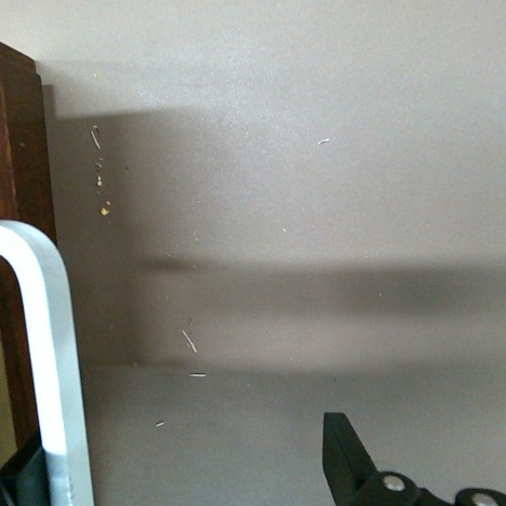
How far should you strafe to line up with the white bar handle near (27, 249)? Answer in cm. 4.5 left
Give the depth of the white bar handle near (27, 249) relative to the camera. Answer in cm. Digits only. 11.6
